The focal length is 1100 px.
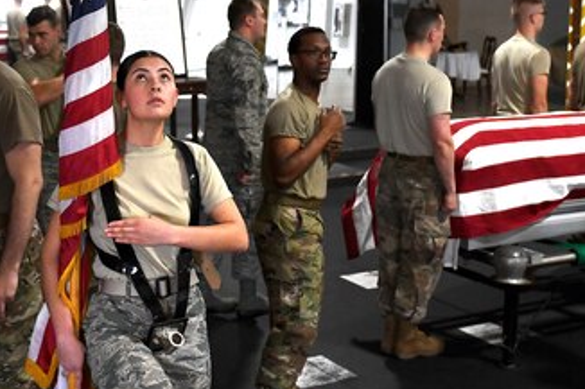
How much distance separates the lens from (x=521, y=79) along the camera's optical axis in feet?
20.5

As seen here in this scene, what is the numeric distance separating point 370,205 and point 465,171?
1.70 feet

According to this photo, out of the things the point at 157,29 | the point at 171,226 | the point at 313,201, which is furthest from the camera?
the point at 157,29

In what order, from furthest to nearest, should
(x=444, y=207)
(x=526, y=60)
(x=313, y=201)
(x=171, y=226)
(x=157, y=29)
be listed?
1. (x=157, y=29)
2. (x=526, y=60)
3. (x=444, y=207)
4. (x=313, y=201)
5. (x=171, y=226)

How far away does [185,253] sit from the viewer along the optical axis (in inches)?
113

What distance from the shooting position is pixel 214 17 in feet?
36.1

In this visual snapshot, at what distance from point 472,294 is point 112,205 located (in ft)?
12.2

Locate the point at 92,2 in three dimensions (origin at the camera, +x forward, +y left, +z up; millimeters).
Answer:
(2905, 528, 507)

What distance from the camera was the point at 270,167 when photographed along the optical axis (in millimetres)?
3981

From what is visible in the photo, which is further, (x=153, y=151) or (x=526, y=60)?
(x=526, y=60)

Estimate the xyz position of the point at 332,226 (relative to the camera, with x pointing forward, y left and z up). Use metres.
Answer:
(8.18, -0.30, -0.24)

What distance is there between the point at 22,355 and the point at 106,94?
105cm

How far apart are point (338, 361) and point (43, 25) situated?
2.13m

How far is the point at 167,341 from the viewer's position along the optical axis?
9.35 ft

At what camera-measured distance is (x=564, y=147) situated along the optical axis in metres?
5.26

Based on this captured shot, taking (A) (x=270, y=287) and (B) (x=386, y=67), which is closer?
(A) (x=270, y=287)

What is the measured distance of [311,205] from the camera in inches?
158

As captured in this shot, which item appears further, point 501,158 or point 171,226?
point 501,158

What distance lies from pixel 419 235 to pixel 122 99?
2221 millimetres

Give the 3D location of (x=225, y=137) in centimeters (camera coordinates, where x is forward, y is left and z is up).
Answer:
(561, 34, 29)

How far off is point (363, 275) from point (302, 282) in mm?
2644

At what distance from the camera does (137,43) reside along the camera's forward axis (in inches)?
414

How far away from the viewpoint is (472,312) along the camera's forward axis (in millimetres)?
5824
